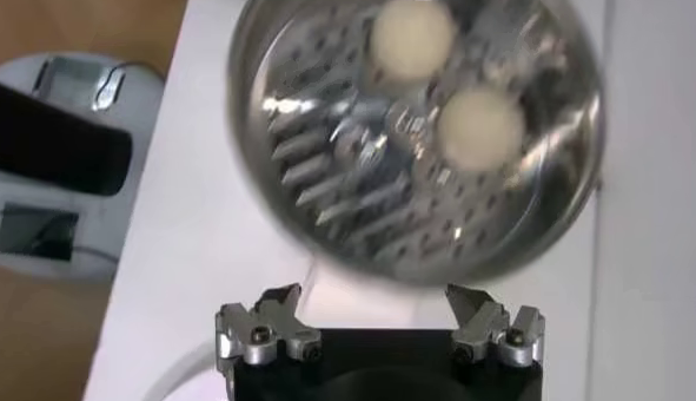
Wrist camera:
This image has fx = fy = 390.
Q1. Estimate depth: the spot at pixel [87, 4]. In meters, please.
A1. approx. 1.245 meters

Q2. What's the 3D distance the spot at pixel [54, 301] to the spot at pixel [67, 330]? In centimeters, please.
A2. approx. 9.3 centimeters

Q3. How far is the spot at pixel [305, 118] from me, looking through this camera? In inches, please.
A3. approx. 13.8 inches

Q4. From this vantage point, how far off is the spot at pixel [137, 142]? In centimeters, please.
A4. approx. 96.7 centimeters

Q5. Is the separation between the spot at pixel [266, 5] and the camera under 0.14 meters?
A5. no

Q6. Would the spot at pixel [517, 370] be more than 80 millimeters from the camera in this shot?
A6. yes

